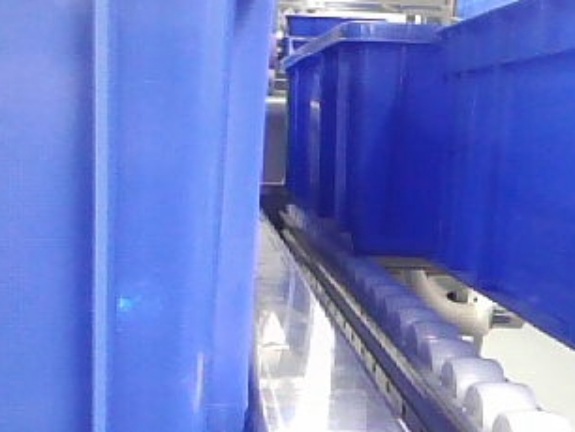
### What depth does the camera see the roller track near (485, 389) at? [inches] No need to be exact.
13 in.

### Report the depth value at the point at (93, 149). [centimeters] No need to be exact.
20 cm.

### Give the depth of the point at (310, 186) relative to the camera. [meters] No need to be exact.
0.76 m.

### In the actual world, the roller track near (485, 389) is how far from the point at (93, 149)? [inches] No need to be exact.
8 in.

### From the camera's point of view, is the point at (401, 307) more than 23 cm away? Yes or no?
Yes.

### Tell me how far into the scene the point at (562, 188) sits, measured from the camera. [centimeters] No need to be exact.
41 cm.

